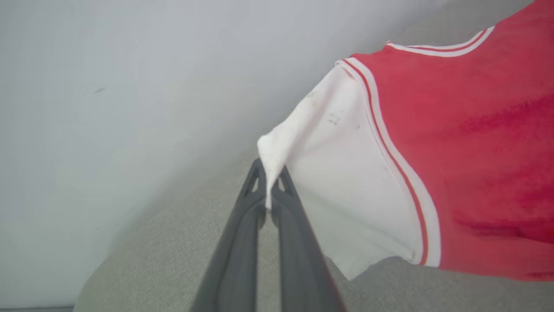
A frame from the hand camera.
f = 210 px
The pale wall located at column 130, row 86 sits 32.7 cm from the camera.
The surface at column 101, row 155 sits 37.4 cm from the camera.
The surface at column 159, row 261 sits 30.9 cm from the camera.
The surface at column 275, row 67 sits 41.5 cm from the camera.
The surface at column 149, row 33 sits 29.5 cm from the camera.
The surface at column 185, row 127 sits 41.3 cm from the camera.
